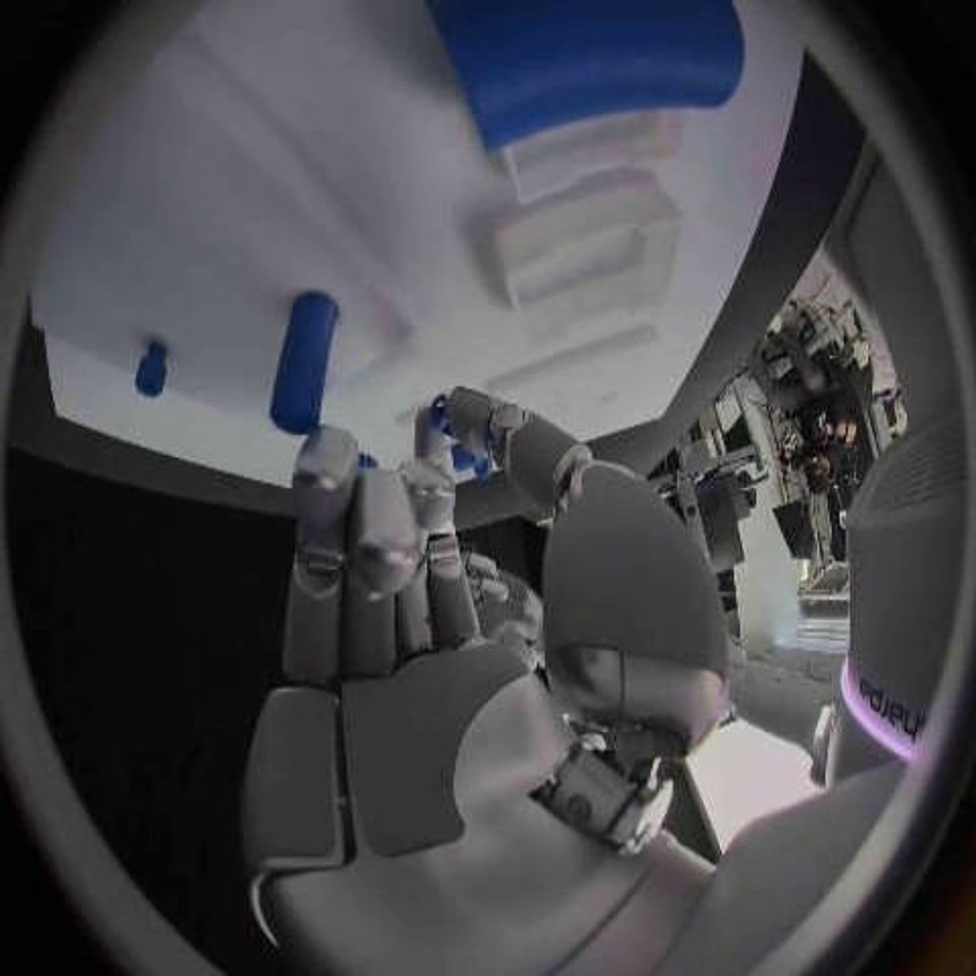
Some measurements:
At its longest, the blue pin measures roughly 40mm.
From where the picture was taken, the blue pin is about 69mm away.
